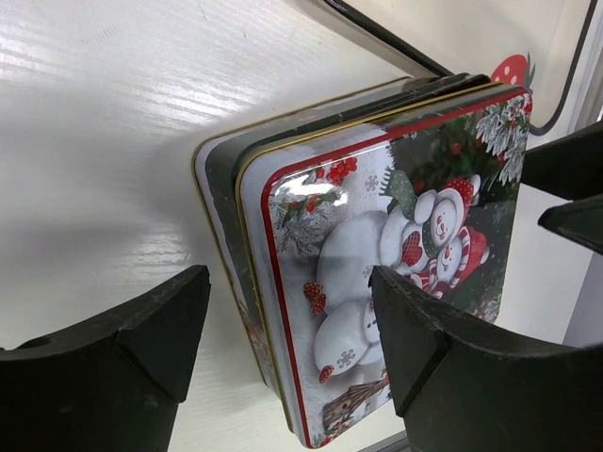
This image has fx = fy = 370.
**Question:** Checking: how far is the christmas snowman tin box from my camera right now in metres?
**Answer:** 0.164

